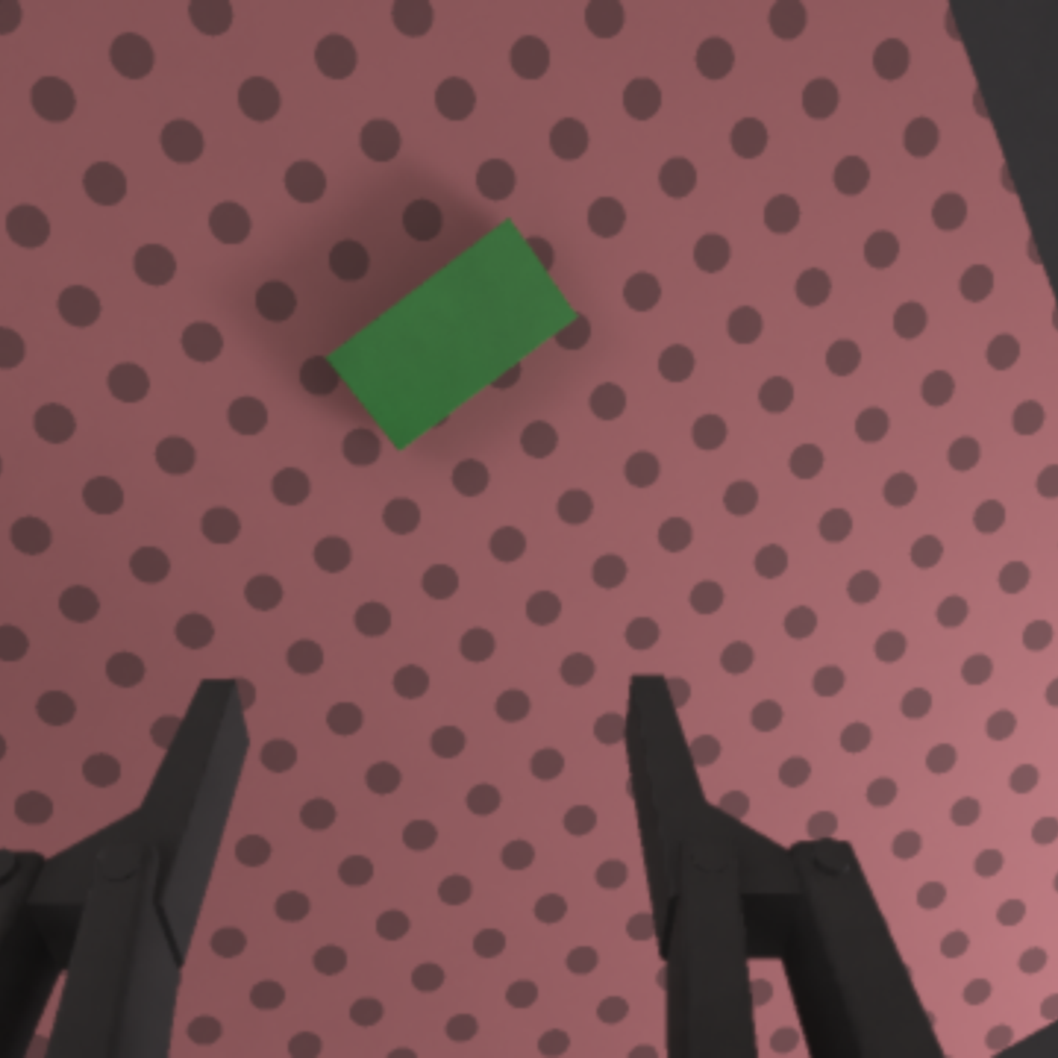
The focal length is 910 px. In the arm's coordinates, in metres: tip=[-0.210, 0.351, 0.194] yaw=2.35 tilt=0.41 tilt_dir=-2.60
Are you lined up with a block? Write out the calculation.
Block: at (454, 336)
Going straight down, the gripper lands at: (413, 486)
Offset right in the picture ~ 0.015 m
Offset up in the picture ~ 0.058 m
Picture right, in the arm's axes = (cos(yaw), sin(yaw)) = (cos(2.35), sin(2.35)) = (-0.703, 0.711)
Picture up, in the arm's axes = (-sin(yaw), cos(yaw)) = (-0.711, -0.703)
Move = offset right * picture right + offset up * picture up = 0.015 * (-0.703, 0.711) + 0.058 * (-0.711, -0.703) = (-0.052, -0.030) m
Target = tip + move = (-0.210, 0.351) + (-0.052, -0.030) = (-0.262, 0.321) m
Length of the move = sqrt((-0.052)**2 + (-0.030)**2) = 0.060 m
Lined up (within 0.02 m)? 0.060 >= 0.02, so no
